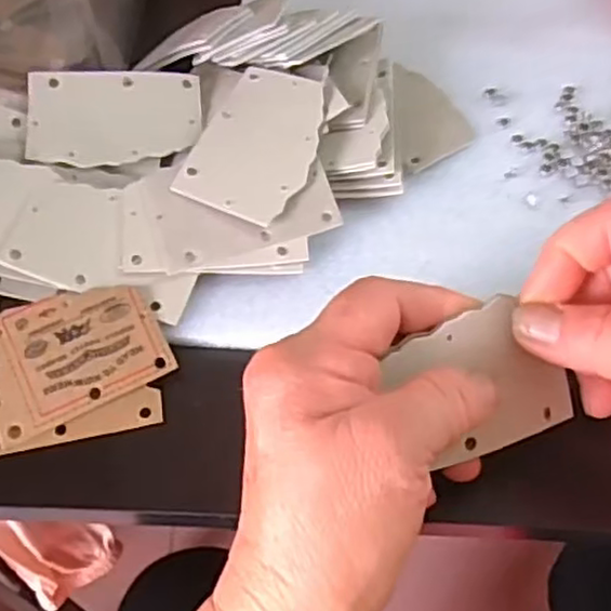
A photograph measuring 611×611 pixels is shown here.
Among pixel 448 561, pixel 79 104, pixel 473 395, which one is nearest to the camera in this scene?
pixel 473 395

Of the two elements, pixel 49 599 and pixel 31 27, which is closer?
pixel 31 27

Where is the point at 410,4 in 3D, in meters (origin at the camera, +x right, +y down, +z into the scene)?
(0.066, -0.189, 0.461)

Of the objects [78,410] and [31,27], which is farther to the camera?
[31,27]

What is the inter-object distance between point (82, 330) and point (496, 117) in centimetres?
24.1

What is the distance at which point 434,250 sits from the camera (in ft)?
1.151

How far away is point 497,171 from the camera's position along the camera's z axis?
0.375 meters

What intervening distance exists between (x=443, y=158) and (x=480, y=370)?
0.155 m

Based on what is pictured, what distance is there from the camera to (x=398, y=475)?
0.706ft

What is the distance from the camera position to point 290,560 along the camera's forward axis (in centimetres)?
21.4

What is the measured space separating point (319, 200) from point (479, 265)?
81 millimetres

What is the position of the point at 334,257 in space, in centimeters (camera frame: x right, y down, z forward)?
(1.4, -2.2, 34.5)

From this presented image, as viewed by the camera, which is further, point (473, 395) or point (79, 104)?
point (79, 104)

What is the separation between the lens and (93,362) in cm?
31.9

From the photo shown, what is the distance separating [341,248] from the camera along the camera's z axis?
34.8 centimetres

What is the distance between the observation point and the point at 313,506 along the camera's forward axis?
8.39 inches

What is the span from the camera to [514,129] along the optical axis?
38.8 centimetres

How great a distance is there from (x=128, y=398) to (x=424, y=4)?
1.019ft

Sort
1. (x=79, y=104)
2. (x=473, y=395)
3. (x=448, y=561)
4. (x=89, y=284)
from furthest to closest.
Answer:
1. (x=448, y=561)
2. (x=79, y=104)
3. (x=89, y=284)
4. (x=473, y=395)

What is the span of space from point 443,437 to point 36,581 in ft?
1.799

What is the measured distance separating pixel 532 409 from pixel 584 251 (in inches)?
2.57

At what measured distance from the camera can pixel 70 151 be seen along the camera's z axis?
354mm

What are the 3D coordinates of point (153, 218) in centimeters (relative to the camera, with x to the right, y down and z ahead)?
(-7.1, -4.0, 34.0)
